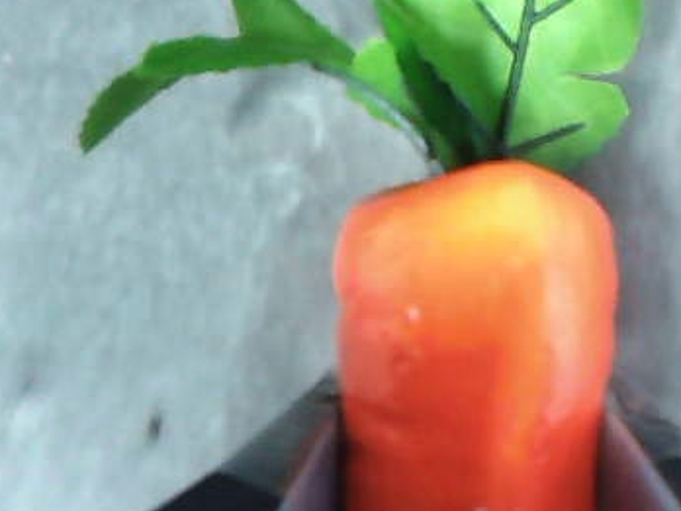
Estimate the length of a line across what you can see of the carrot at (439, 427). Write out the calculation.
Real size ≈ 3.1 cm
Edges: (347, 432), (598, 421)
Size in pixels = √((598 − 347)² + (432 − 421)²) = 251 px
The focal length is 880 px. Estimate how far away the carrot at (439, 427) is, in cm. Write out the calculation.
Depth = focal length × real size ÷ size in pixels = 880 × 3.1 ÷ 251 = 10.9 cm
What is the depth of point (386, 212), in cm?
11.0
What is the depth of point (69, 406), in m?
0.151
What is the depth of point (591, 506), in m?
0.114
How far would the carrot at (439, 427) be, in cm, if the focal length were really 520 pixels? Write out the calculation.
Depth = focal length × real size ÷ size in pixels = 520 × 3.1 ÷ 251 = 6.4 cm
